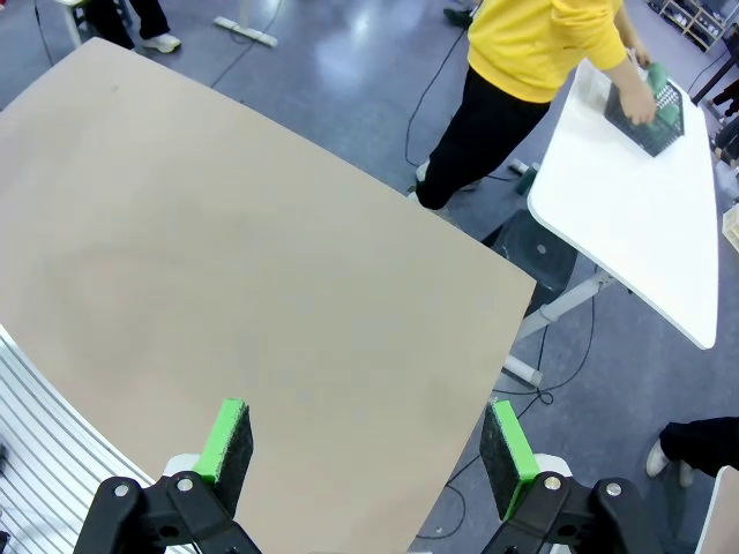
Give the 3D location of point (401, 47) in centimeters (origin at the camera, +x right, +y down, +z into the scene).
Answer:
(18.0, -144.4, 225.4)

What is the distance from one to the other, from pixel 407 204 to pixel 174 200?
0.40 meters

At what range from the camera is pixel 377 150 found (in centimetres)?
188.4

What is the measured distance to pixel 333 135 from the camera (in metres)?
1.87

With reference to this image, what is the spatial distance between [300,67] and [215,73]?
0.47 meters

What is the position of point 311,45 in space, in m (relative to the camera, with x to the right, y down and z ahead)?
(-0.349, -1.388, 2.126)

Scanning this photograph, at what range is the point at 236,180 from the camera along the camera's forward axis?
67.0cm

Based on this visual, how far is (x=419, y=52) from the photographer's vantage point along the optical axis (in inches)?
89.38

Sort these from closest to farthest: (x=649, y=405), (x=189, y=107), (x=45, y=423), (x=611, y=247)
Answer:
(x=45, y=423) → (x=189, y=107) → (x=611, y=247) → (x=649, y=405)

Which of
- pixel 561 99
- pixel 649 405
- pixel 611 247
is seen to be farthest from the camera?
pixel 561 99

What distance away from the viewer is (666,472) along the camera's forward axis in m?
1.50

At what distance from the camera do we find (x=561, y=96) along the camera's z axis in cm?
240.2

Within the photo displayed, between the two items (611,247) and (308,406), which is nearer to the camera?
(308,406)

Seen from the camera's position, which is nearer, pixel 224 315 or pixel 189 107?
pixel 224 315

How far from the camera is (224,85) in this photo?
1.90m

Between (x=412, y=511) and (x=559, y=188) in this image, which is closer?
(x=412, y=511)

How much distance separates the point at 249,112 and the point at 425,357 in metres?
0.55

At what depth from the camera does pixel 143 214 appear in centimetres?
61.5

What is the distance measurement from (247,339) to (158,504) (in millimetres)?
509

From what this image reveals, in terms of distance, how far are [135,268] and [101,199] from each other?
0.16m

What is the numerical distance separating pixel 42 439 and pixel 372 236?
713 mm

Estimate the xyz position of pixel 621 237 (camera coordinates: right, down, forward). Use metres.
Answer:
(0.554, -0.107, 0.807)

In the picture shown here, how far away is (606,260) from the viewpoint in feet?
2.53
